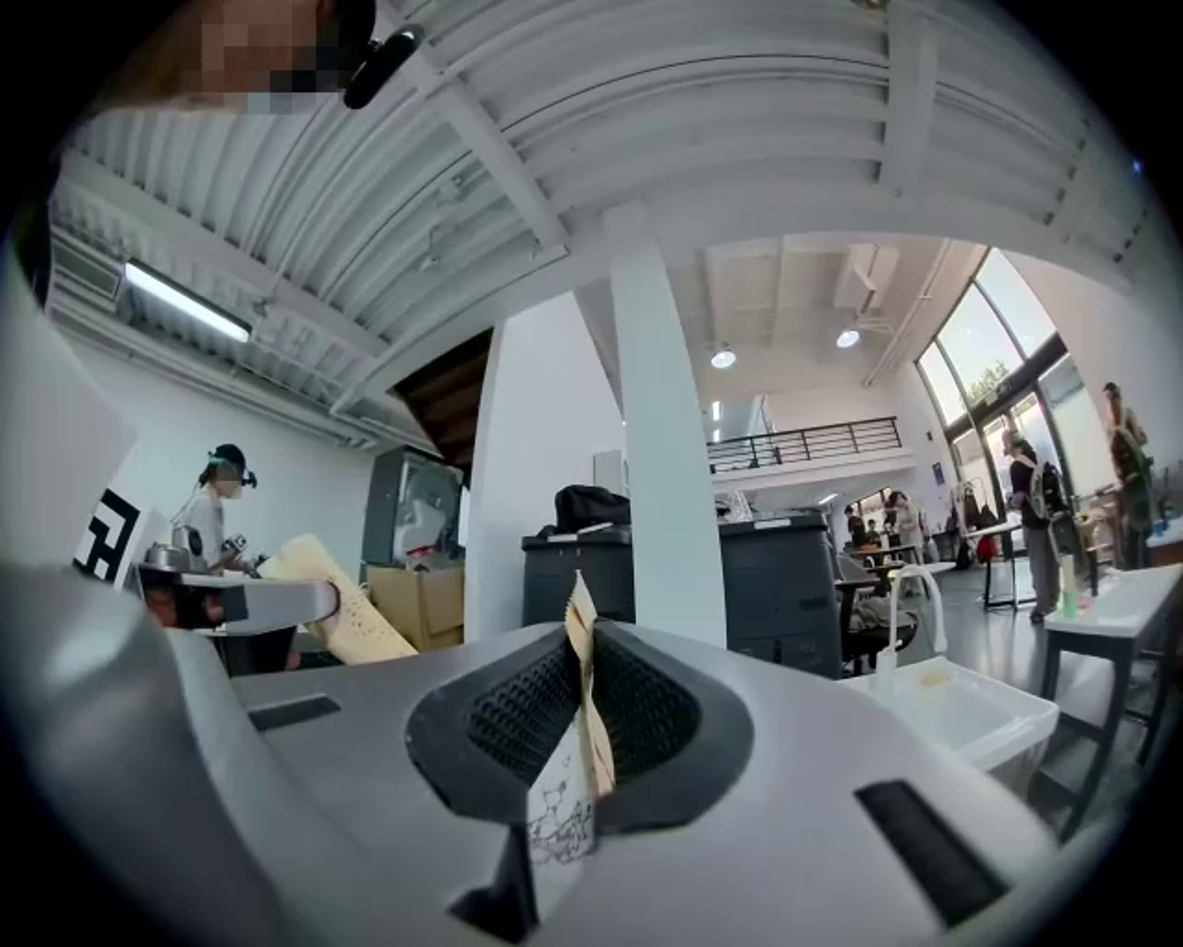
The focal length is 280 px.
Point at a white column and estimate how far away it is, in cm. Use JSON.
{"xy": [675, 533], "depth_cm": 63.4}
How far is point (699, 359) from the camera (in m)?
5.941
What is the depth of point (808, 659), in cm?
72.2
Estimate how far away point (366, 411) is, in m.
2.341
